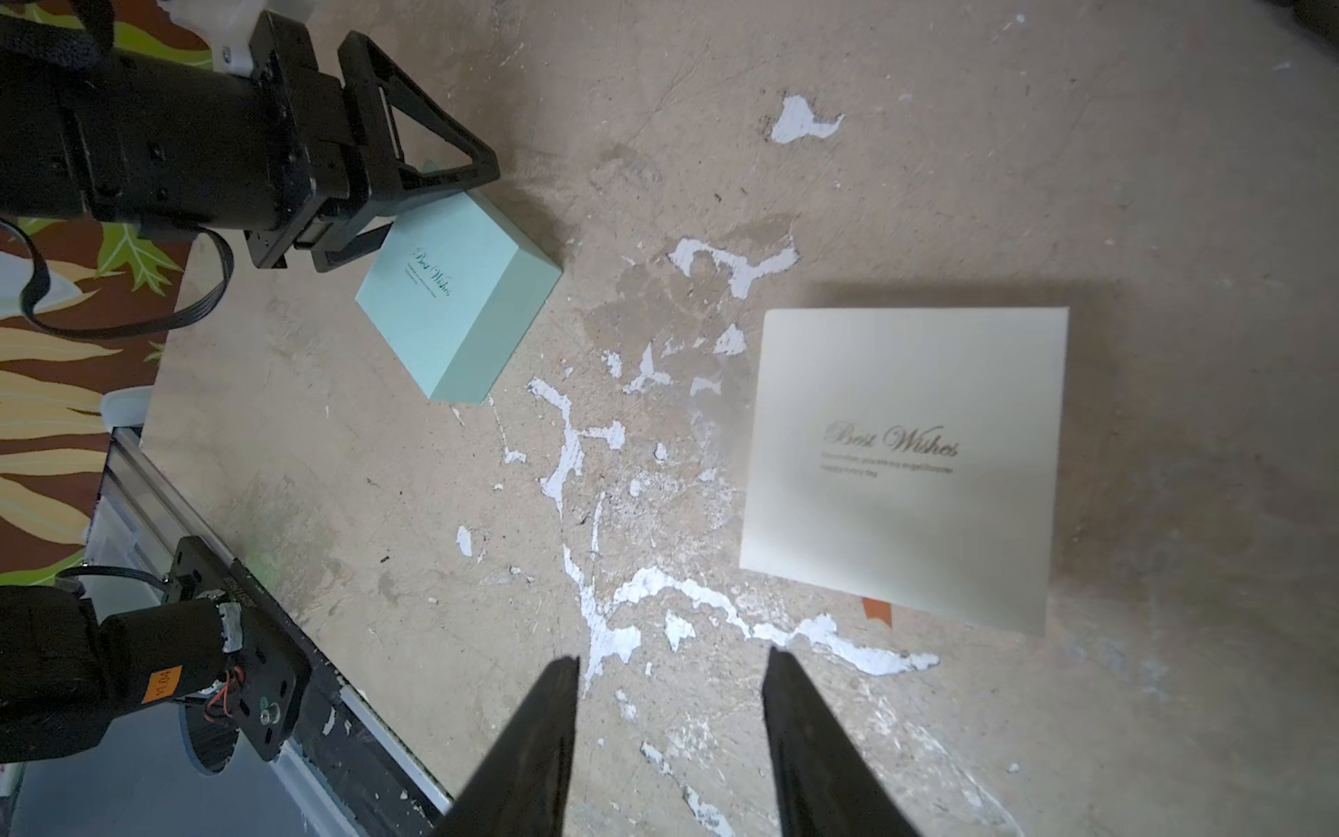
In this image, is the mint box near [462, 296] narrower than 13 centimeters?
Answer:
Yes.
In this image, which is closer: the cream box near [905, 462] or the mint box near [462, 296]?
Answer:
The cream box.
